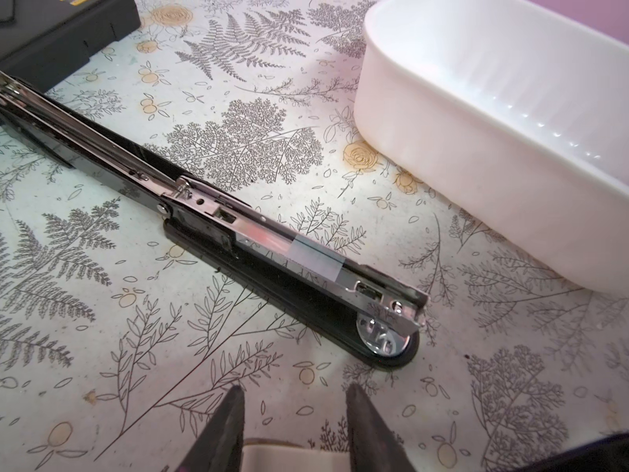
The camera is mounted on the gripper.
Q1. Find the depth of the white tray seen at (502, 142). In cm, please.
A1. 16 centimeters

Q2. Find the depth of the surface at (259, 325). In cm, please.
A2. 14 centimeters

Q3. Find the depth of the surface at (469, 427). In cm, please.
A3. 13 centimeters

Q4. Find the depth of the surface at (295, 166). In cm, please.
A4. 20 centimeters

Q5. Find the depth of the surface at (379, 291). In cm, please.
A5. 12 centimeters

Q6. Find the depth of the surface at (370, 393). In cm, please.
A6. 13 centimeters

